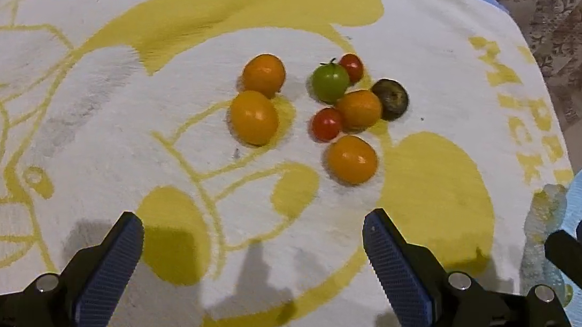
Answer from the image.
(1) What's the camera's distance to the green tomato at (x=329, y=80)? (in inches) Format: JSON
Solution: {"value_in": 11.0}
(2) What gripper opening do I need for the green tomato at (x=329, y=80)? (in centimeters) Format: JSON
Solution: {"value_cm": 3.6}
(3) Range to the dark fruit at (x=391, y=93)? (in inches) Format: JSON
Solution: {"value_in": 11.3}
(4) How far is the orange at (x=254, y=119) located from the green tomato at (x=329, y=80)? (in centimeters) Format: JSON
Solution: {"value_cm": 8.0}
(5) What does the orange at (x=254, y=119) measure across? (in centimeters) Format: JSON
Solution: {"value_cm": 4.2}
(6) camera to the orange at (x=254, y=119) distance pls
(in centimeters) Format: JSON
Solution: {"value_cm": 24.9}
